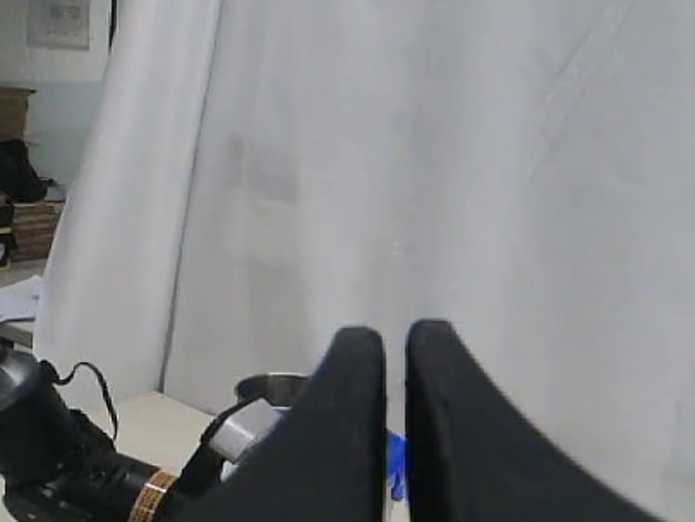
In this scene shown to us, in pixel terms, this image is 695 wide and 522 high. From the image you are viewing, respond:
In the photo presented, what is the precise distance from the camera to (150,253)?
3.753 feet

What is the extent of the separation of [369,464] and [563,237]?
75.1 cm

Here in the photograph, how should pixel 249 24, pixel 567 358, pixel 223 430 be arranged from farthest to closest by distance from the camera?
pixel 249 24 > pixel 567 358 > pixel 223 430

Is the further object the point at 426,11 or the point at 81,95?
the point at 81,95

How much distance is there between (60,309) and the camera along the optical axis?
1.100 meters

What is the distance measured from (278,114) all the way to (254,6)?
13.8 cm

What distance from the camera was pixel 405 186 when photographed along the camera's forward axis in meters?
0.914

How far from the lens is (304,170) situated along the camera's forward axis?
1.005m

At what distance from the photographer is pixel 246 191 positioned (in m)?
1.072

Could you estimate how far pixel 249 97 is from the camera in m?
1.050

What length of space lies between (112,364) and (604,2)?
0.782 m

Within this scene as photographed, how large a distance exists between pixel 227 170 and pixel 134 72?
0.552ft

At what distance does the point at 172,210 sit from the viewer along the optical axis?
1.140 m

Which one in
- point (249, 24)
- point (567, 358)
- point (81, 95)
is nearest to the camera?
point (567, 358)

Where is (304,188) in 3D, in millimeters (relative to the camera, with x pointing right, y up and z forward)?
(-51, 87, 1008)

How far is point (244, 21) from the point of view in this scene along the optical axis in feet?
3.406

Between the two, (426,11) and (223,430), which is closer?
(223,430)

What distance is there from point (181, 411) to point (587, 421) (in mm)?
579

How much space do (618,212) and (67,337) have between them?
2.333 ft

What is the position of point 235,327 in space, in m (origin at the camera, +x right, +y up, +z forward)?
(-0.145, -0.085, 1.111)

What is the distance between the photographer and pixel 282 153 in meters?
1.024

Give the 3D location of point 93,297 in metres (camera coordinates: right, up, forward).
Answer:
(-0.332, -0.047, 1.123)
